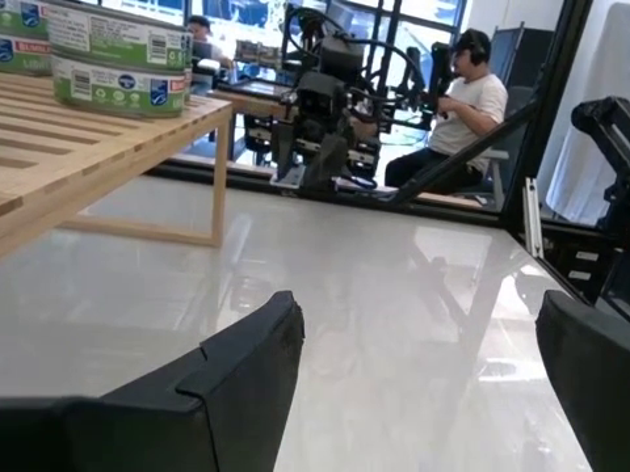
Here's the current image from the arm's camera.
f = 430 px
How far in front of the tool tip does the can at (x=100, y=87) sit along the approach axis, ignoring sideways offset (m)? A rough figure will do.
0.25 metres more.
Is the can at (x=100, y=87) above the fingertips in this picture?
Yes.
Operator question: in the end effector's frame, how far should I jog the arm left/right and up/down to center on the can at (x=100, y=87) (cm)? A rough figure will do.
Shift 23 centimetres left and 6 centimetres up.
